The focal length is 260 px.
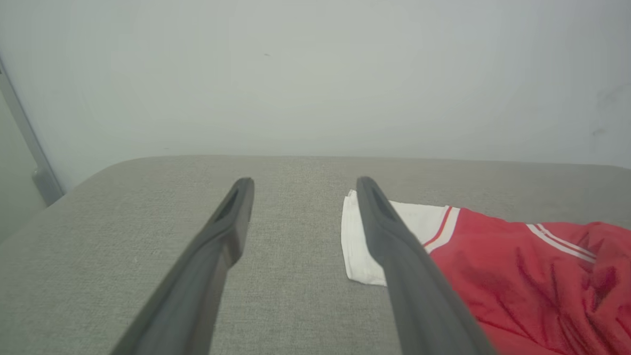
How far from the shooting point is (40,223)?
32.2 cm

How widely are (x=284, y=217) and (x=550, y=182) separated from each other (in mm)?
433

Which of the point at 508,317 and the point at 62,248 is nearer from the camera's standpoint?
the point at 508,317

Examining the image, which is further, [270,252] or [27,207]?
[27,207]

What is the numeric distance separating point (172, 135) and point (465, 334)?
70.6 centimetres

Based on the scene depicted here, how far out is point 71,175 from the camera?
689 millimetres

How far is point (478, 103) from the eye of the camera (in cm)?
60.3

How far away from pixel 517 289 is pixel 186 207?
356 millimetres

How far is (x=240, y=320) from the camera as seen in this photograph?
0.217m

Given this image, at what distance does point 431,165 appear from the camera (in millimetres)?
459

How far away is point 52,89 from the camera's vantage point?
0.569m

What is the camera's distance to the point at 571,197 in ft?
1.234

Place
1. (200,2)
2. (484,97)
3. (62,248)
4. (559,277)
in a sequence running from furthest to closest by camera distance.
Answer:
(484,97) > (200,2) > (62,248) > (559,277)

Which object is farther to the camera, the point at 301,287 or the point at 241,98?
the point at 241,98

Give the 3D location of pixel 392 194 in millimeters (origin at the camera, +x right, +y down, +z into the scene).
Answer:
(107, 23, 370)

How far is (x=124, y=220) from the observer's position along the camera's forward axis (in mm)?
315

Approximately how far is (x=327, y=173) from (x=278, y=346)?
0.859ft

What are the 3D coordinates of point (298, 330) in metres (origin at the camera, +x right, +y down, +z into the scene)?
(-0.013, 0.122, 0.211)

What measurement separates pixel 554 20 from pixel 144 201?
0.840 meters

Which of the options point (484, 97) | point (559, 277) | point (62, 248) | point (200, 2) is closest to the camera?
point (559, 277)

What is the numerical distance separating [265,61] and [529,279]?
0.553 m

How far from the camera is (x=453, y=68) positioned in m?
0.563

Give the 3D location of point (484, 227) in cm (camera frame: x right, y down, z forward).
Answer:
(19.1, 5.6, 29.6)
